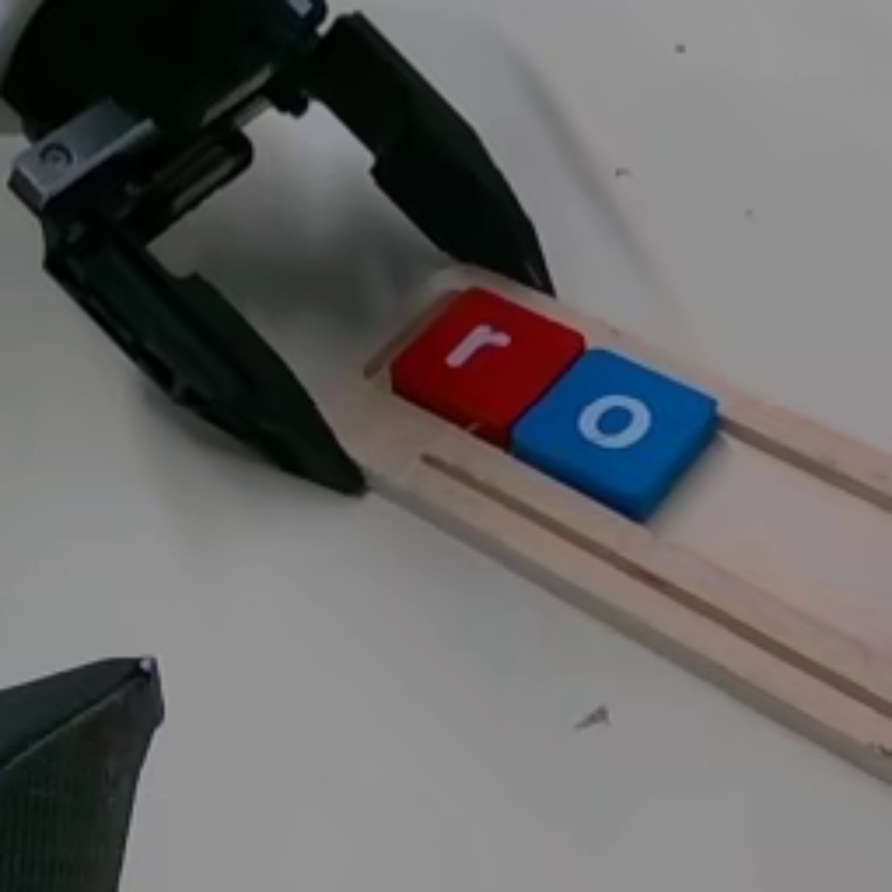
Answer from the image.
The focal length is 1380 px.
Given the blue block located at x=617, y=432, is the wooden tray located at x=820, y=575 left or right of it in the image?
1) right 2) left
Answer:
1) right
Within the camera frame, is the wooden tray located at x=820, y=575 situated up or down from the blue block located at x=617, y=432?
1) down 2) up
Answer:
1) down
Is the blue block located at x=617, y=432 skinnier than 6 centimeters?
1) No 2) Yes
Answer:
2) Yes
